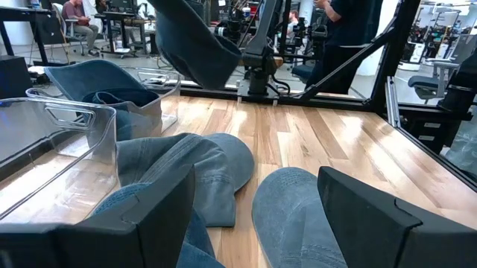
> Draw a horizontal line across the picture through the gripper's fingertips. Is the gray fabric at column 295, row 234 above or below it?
Below.
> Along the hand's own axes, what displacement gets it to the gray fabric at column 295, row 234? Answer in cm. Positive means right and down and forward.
3.9, 10.1, 7.6
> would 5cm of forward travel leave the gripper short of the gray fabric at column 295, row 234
Yes.
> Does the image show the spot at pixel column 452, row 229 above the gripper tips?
No.
